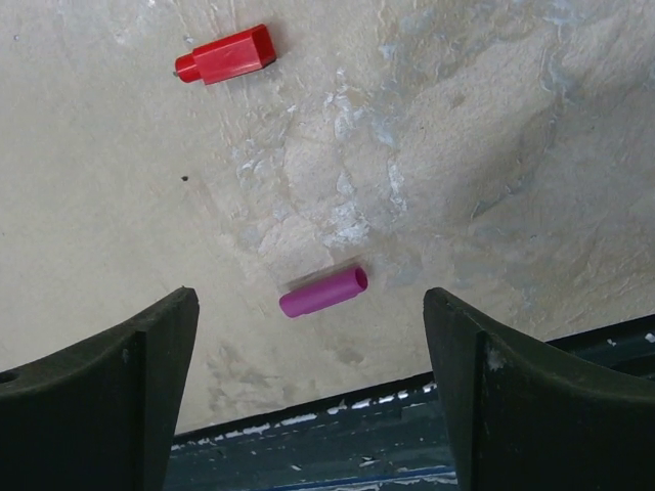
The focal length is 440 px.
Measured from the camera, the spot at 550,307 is 0.176 metres away.
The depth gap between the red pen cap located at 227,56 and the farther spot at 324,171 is 0.028 metres.
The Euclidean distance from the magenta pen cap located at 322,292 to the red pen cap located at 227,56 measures 0.101 metres.
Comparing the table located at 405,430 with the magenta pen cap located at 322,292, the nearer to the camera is the magenta pen cap.
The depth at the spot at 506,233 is 0.163 metres.
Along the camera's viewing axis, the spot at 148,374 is 0.105 metres out.
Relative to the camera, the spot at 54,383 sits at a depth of 0.070 metres.
